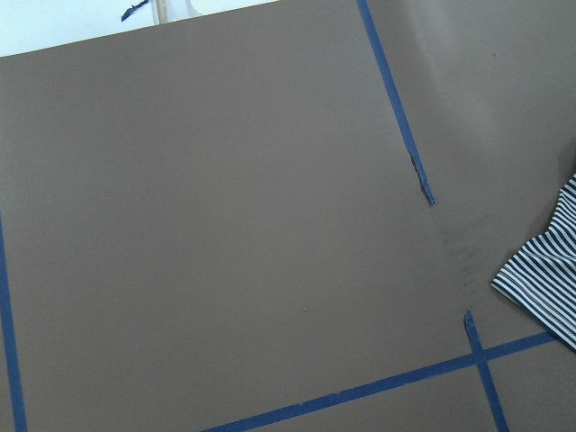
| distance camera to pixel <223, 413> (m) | 0.366 |
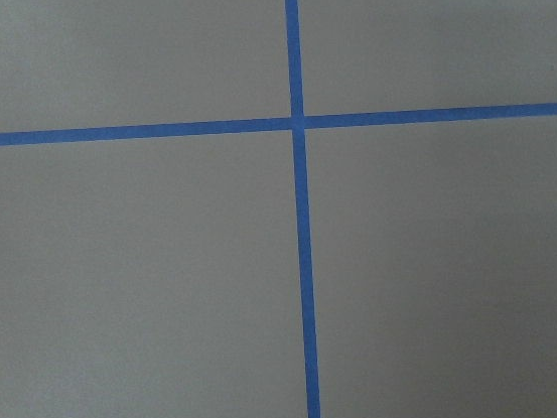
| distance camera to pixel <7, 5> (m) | 0.376 |
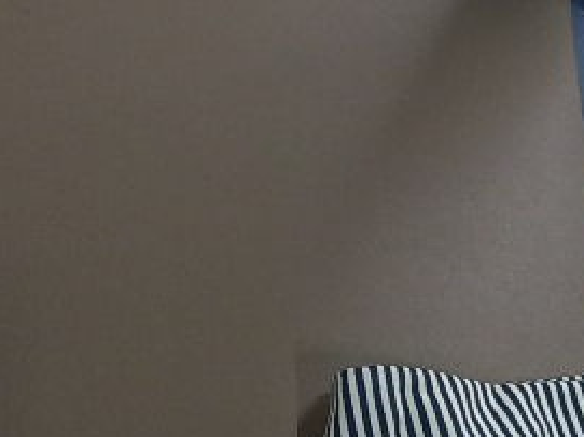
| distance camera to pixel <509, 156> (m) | 0.481 |
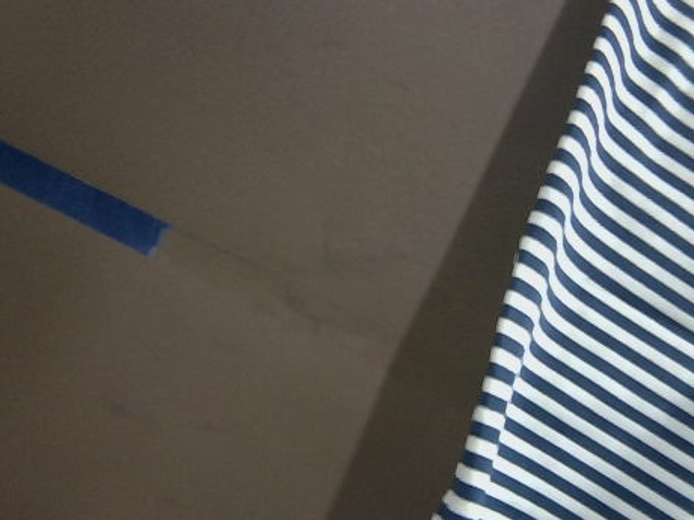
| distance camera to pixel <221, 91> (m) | 0.193 |
